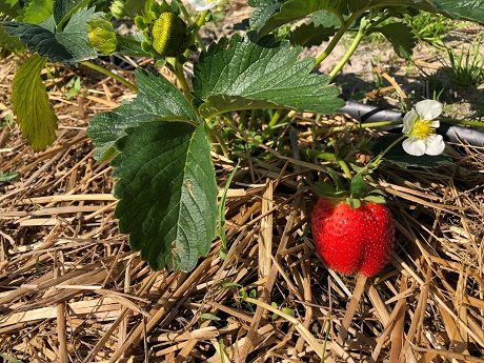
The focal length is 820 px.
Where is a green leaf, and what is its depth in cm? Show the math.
Location: (260, 79)
Opposite edges: (194, 72), (337, 88)
Span in the image = sqrt((337 - 194)^2 + (88 - 72)^2) = 144 px
Actual span ≈ 6.9 cm
Depth = focal length * actual span / span in the image = 820 * 6.9 / 144 = 39.3 cm
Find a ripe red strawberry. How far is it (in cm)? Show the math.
Location: (353, 236)
Opposite edges: (311, 216), (390, 254)
Span in the image = sqrt((390 - 311)^2 + (254 - 216)^2) = 88 px
Actual span ≈ 4.1 cm
Depth = focal length * actual span / span in the image = 820 * 4.1 / 88 = 38.2 cm
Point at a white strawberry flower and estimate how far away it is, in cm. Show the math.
Location: (423, 129)
Opposite edges: (421, 155), (425, 100)
Span in the image = sqrt((425 - 421)^2 + (155 - 100)^2) = 55 px
Actual span ≈ 2.7 cm
Depth = focal length * actual span / span in the image = 820 * 2.7 / 55 = 40.3 cm
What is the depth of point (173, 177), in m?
0.372
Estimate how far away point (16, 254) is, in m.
0.438
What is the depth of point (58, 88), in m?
0.554
